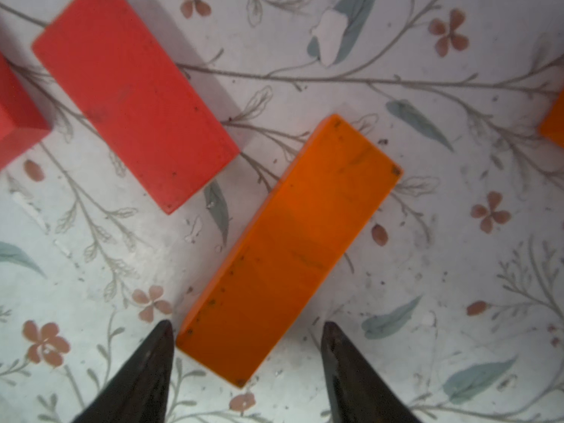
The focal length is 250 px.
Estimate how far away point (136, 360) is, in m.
0.072
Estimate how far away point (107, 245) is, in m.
0.096
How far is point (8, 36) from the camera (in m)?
0.086
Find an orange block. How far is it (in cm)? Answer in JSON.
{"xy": [330, 192], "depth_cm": 8.0}
